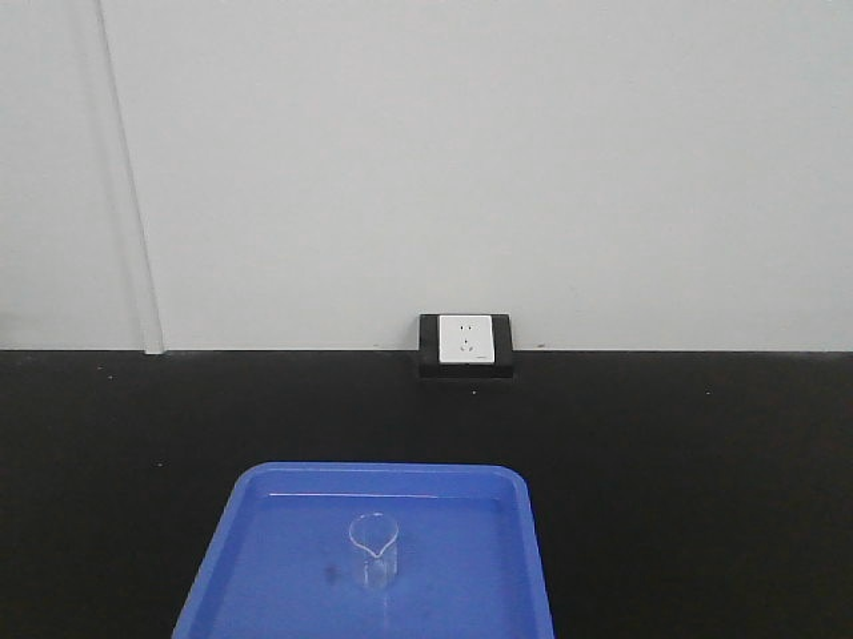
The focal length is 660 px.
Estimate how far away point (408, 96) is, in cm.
92.6
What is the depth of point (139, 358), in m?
1.078
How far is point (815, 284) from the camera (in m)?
1.041
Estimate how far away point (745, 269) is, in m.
1.041
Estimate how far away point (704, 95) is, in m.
0.933
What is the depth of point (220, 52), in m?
0.908
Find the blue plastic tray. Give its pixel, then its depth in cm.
(287, 530), 72.5 cm
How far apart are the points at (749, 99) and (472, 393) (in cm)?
58.1
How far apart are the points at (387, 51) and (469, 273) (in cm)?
35.1
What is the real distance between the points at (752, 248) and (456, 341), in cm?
48.6
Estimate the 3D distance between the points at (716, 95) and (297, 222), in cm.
63.5
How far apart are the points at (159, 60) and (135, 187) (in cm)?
18.8
